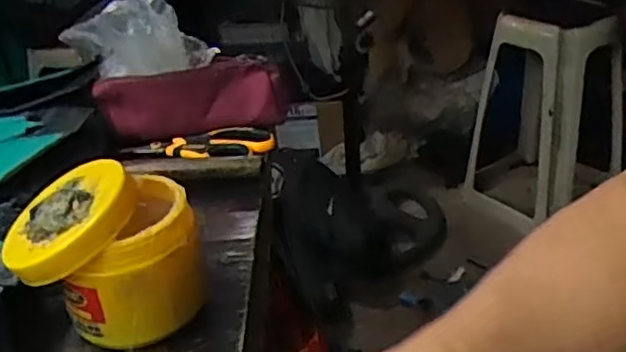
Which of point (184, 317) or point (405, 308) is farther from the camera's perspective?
point (405, 308)

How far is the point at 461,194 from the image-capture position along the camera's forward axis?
1.906m

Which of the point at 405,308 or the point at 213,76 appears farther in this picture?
the point at 405,308

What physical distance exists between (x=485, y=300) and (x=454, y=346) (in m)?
0.032

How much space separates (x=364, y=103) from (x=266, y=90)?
136.1 cm

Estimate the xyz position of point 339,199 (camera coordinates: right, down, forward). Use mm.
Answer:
(72, 64, 1750)

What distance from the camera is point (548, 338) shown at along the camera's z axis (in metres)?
0.305

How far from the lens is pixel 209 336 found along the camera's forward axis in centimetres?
43.7

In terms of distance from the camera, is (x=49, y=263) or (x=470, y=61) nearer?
(x=49, y=263)

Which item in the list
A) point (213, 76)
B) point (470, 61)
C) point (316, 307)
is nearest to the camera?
point (213, 76)

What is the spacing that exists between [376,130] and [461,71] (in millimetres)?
326

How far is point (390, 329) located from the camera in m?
1.510

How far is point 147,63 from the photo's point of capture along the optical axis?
68.1 centimetres

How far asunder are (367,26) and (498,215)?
653 millimetres

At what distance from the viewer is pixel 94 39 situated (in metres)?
0.673

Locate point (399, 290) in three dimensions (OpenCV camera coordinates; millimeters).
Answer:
(207, 274, 1549)

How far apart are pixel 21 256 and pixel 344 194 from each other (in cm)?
146.1

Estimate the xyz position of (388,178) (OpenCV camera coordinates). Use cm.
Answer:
(23.9, 0.8, 204.6)

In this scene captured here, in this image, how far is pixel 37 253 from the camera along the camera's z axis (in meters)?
0.387

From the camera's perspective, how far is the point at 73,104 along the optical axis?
2.218 feet

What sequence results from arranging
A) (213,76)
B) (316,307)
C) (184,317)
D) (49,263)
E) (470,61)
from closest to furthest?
1. (49,263)
2. (184,317)
3. (213,76)
4. (316,307)
5. (470,61)

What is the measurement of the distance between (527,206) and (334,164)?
598 millimetres

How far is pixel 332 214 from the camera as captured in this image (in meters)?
1.658
